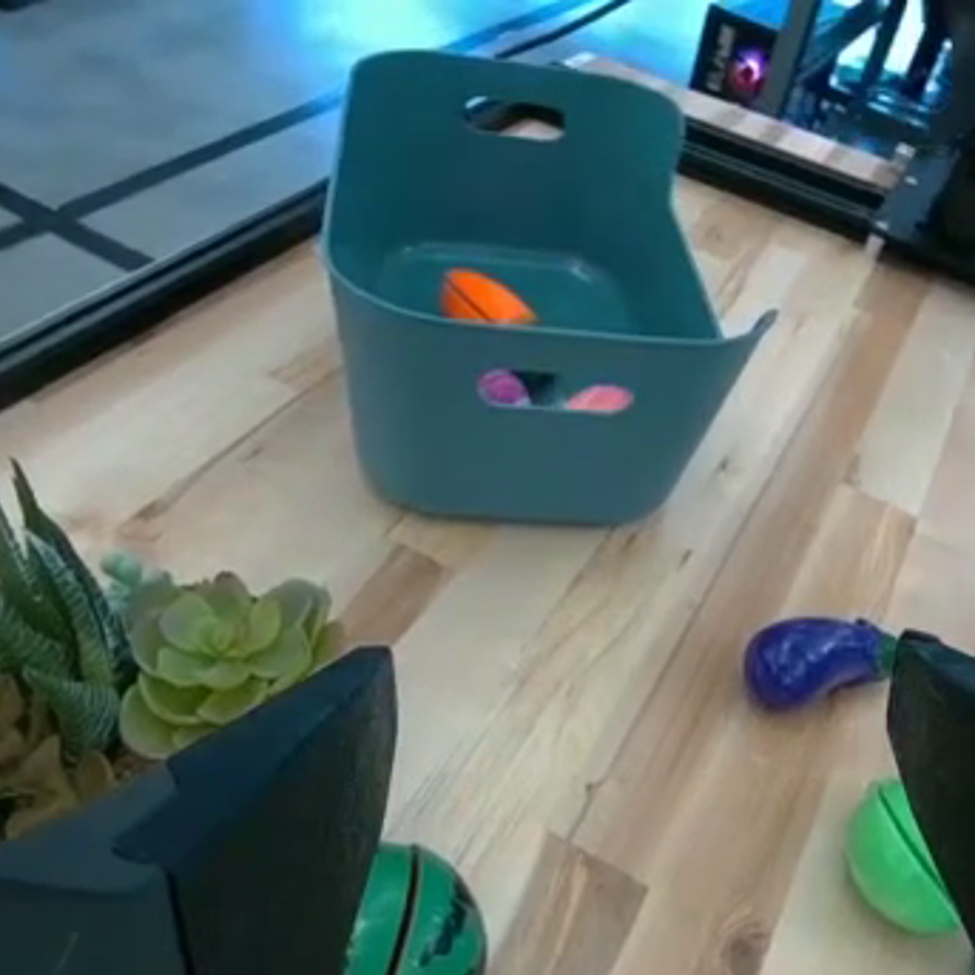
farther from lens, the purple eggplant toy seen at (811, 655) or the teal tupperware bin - the teal tupperware bin
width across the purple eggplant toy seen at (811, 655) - 2.9 cm
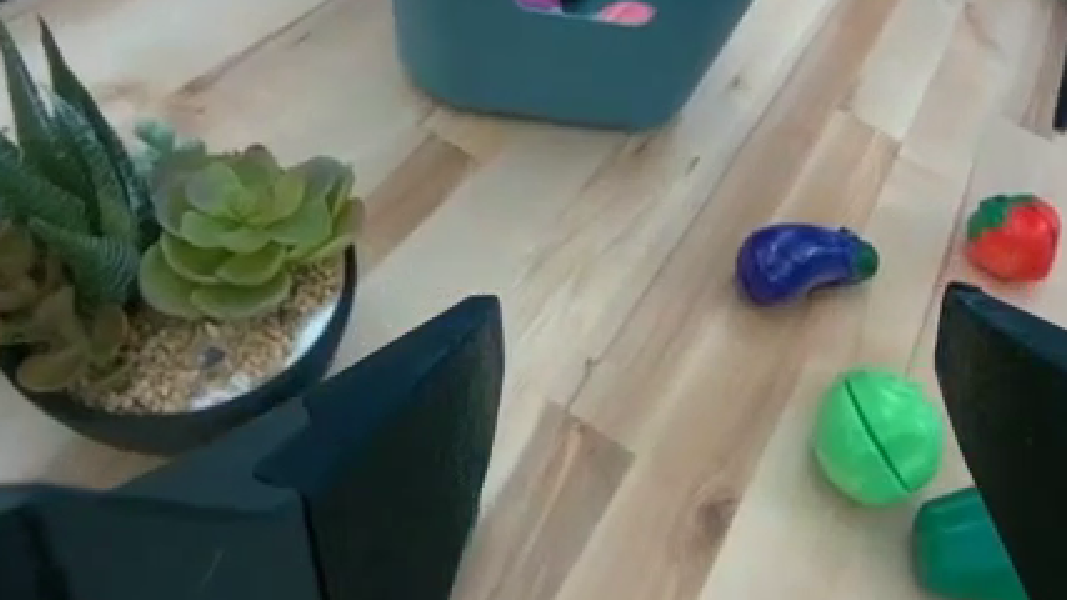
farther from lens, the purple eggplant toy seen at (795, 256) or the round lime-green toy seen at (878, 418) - the purple eggplant toy
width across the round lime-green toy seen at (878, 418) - 4.6 cm
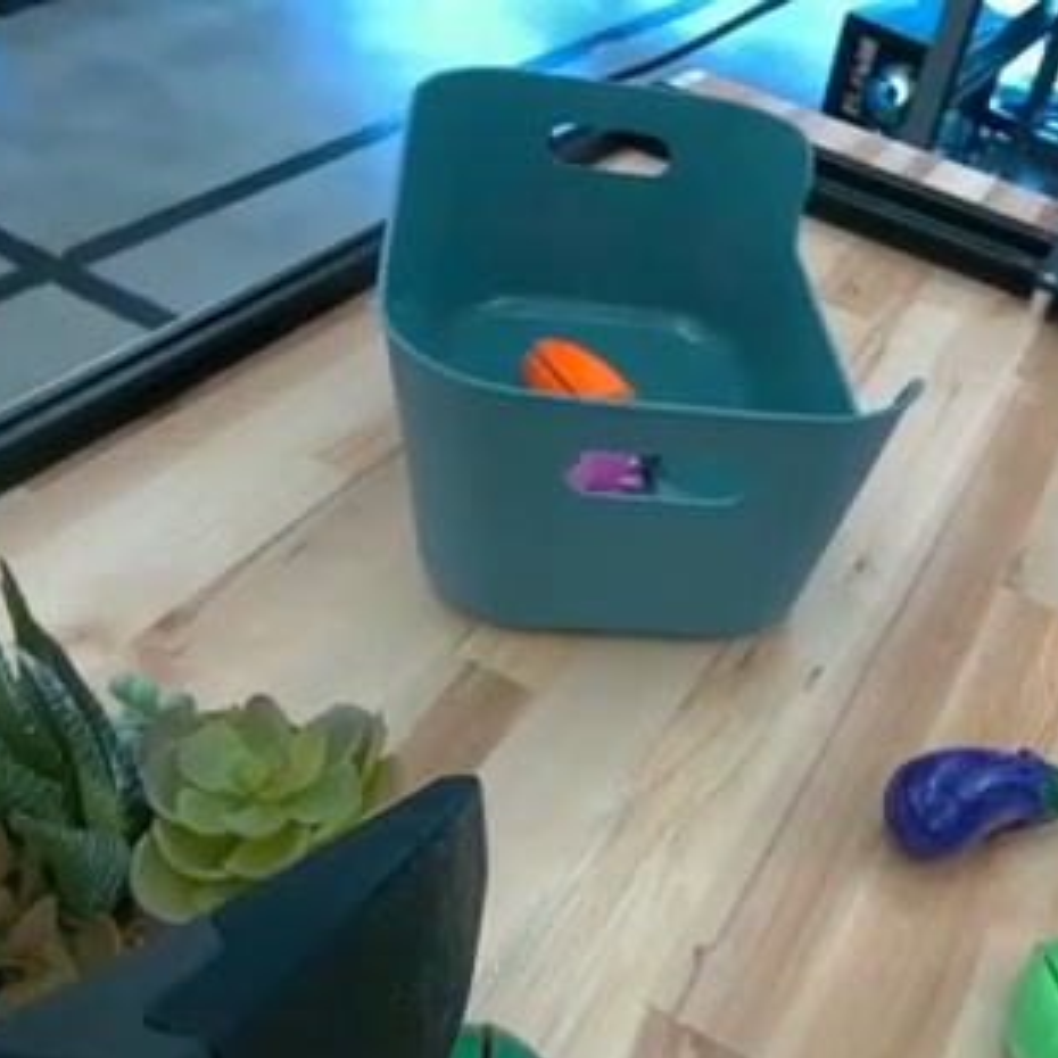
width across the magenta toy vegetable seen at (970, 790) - 3.0 cm
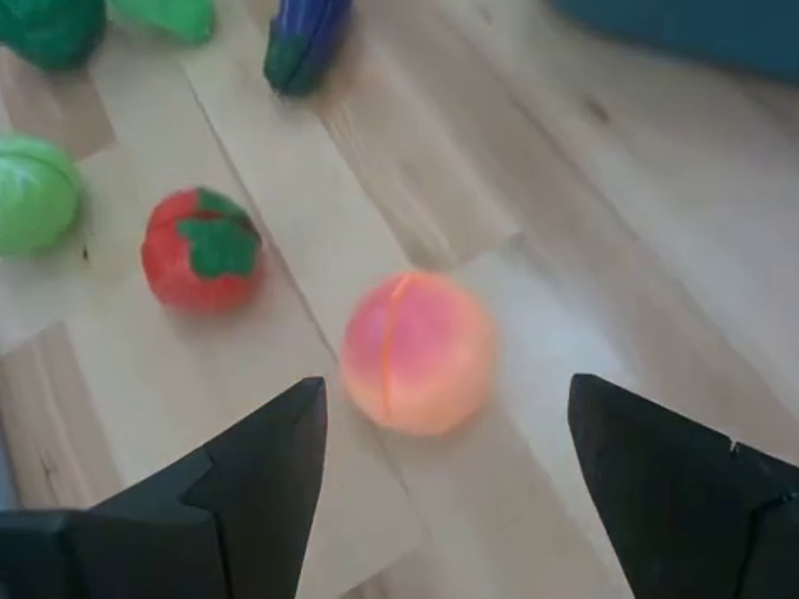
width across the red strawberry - 4.0 cm
